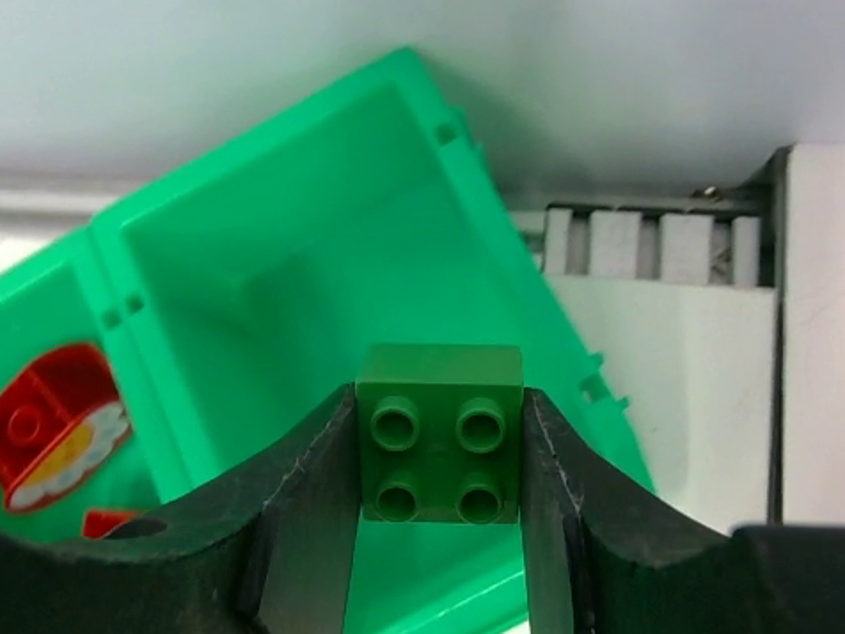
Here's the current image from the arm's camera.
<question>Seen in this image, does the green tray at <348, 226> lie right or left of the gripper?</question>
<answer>left</answer>
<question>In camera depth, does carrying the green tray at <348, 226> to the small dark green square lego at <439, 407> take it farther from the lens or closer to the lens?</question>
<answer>closer</answer>
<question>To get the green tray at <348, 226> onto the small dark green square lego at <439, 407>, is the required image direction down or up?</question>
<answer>down</answer>
